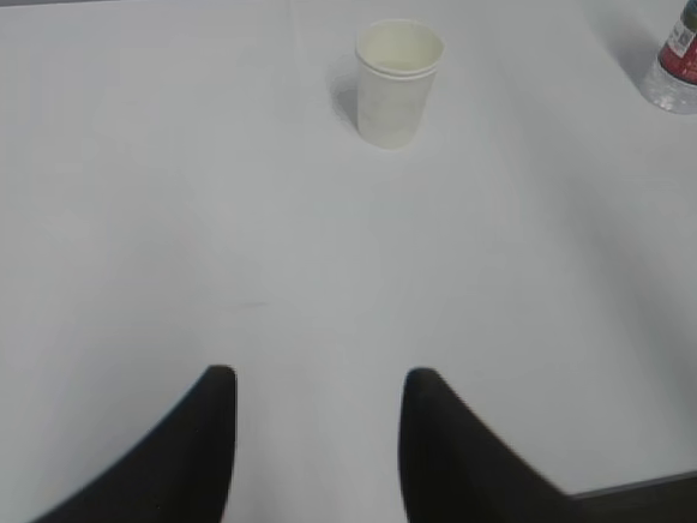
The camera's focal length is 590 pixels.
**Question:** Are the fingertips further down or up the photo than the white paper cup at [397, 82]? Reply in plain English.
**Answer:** The fingertips are further down in the photo.

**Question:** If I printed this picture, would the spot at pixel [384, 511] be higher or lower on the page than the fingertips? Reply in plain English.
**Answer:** The spot at pixel [384, 511] is lower in the picture.

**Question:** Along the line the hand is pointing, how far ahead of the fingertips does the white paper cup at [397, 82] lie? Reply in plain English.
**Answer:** The axial distance from the jaws to the white paper cup at [397, 82] is 36.0 cm.

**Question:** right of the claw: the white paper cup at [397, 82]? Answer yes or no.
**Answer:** Yes

